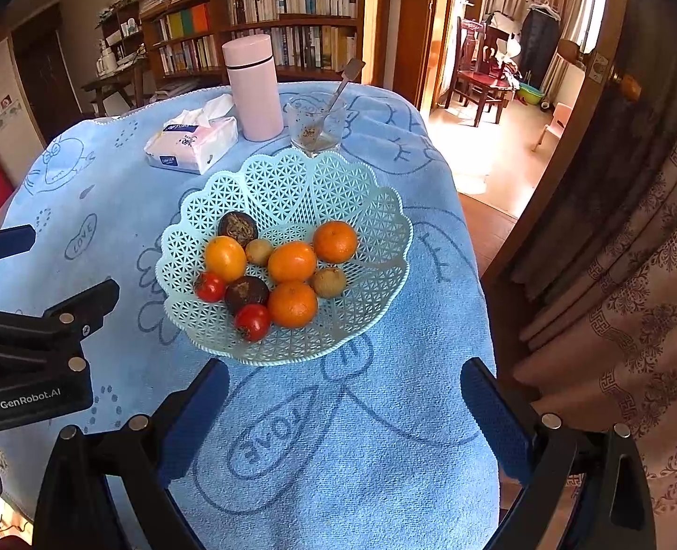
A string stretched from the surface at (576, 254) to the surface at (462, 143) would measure 145.3 cm.
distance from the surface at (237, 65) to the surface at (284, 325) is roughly 32.1 cm
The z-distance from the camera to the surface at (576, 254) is 71.2 cm.
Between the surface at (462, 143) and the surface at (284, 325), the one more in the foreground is the surface at (284, 325).
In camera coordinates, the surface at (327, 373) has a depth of 21.3 cm.
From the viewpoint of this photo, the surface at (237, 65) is 27.8 cm away.
